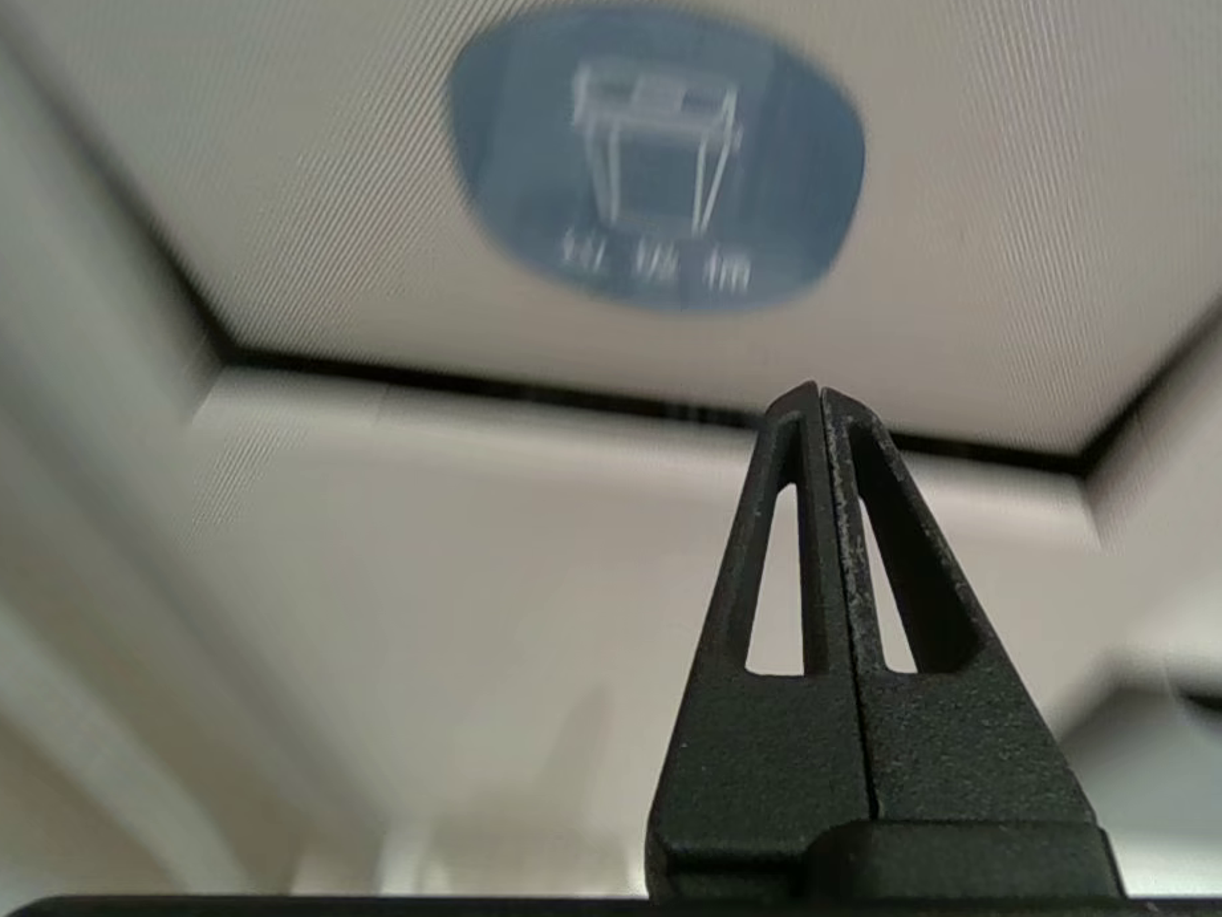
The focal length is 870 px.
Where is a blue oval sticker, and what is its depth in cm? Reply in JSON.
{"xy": [658, 138], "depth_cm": 19.8}
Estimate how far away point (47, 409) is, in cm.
25.7
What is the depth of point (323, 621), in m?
0.361
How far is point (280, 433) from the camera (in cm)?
27.4
